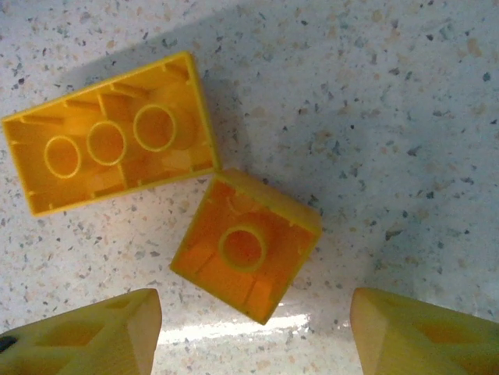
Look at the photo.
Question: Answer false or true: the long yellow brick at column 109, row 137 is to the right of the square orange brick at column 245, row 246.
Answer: False.

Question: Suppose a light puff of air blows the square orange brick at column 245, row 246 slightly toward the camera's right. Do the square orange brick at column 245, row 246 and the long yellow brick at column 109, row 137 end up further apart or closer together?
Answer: Further apart.

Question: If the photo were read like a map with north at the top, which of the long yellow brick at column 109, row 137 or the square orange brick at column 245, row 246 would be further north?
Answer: The long yellow brick.

